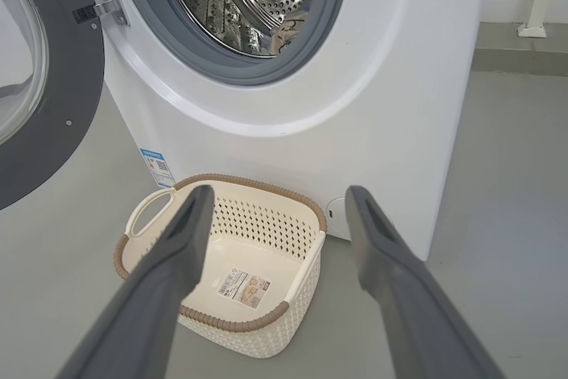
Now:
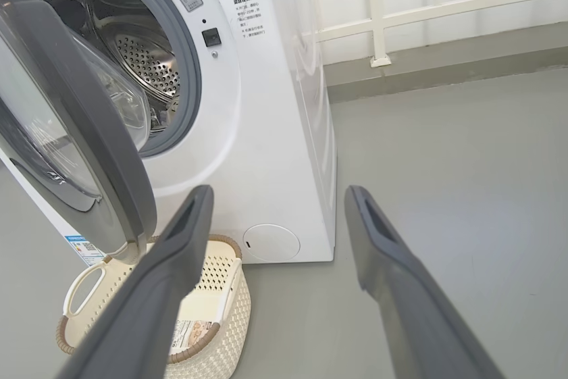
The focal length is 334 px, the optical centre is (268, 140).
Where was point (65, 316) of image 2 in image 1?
[126, 235]
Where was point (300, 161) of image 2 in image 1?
[442, 137]
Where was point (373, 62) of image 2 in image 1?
[522, 30]
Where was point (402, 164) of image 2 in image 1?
[533, 165]
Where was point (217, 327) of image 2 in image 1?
[286, 306]
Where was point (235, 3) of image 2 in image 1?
out of view
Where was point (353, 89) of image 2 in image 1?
[485, 59]
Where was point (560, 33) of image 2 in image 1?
out of view
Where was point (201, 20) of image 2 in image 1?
out of view
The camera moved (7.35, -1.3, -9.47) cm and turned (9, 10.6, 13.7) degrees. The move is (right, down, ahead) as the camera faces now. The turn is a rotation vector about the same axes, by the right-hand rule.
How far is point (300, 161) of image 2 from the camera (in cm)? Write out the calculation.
Same point in image 1: (442, 137)
Lens distortion: small
Without the rotation = (442, 137) rotated by (-9, -10.6, -13.7) degrees = (371, 156)
Shift in x = 371 - 300 = 71 px
Pixels from centre = 371 - 268 = 103 px
Depth = (focal length * move right - pixels from centre * move ahead) / shift = (334 * 7.35 - 103 * (-9.47)) / 71 = (2454.9 - (-975.41)) / 71 = 3430.31 / 71 = 48.3 cm
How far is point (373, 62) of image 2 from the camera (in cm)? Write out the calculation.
Same point in image 1: (522, 30)
Lens distortion: too large to triangulate
Depth ≈ 105.2 cm
